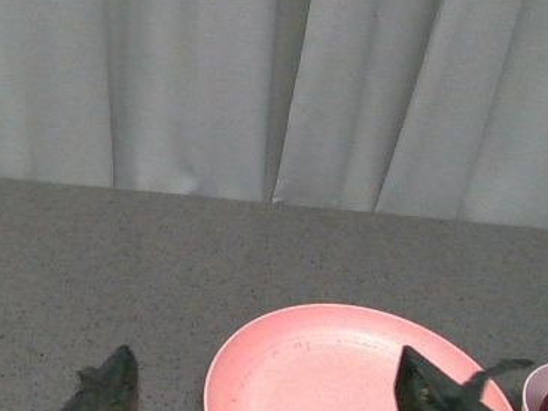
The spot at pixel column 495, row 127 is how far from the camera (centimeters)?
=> 72 cm
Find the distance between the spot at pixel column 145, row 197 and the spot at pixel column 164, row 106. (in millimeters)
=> 117 mm
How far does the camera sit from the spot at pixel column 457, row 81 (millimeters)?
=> 674 mm
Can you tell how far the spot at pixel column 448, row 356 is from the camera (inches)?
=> 20 in
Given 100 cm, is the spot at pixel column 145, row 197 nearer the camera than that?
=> yes
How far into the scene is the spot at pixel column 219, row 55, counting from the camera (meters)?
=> 0.67 m
